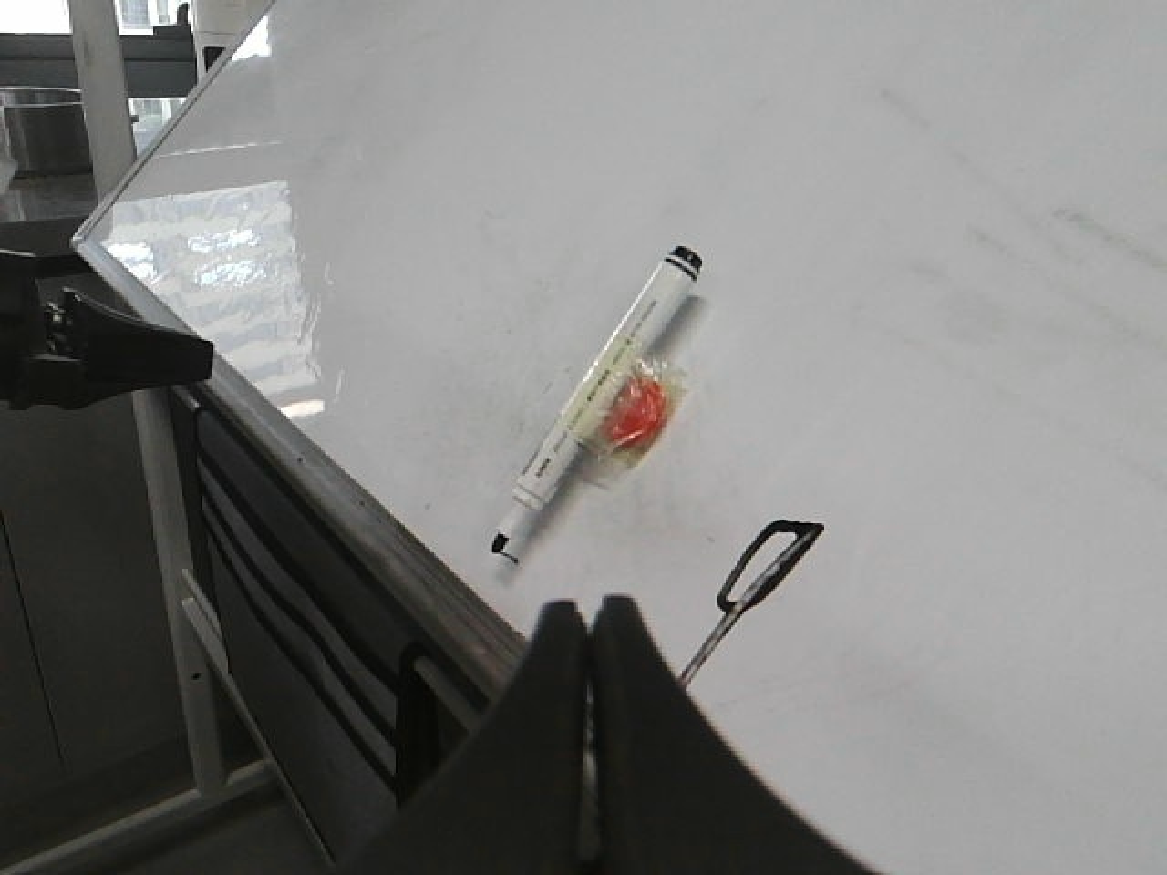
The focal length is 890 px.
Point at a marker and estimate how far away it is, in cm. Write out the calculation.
Pixel: (662, 296)
Endpoints: (495, 553), (691, 250)
Apparent size = √((691 - 495)² + (553 - 250)²) = 361 px
True size ≈ 14.3 cm
Depth = focal length · true size / apparent size = 890 · 14.3 / 361 = 35.3 cm
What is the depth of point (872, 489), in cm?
28.4
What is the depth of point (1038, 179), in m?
0.303
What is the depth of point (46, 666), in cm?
108.7
